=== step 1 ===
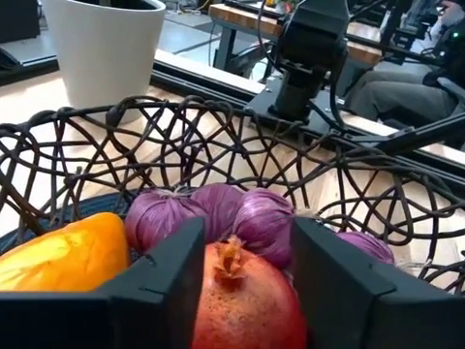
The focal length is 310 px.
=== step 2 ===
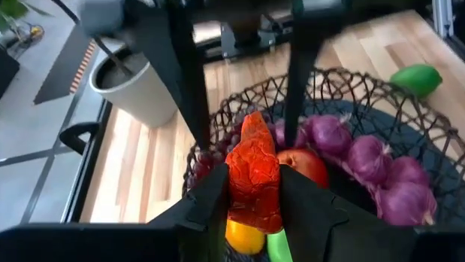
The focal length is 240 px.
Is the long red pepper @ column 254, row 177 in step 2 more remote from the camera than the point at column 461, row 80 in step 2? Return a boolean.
False

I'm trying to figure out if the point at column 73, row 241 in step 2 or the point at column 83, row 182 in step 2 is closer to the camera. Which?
The point at column 73, row 241 in step 2

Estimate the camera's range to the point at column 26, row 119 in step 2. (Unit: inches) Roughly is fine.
93 in

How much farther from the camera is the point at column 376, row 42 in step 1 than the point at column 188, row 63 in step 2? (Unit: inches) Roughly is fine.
45 in

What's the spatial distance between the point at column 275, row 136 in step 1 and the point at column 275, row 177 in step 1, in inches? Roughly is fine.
4 in

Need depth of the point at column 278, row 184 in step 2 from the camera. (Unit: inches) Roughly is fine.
4 in

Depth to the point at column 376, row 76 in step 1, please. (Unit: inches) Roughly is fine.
61 in

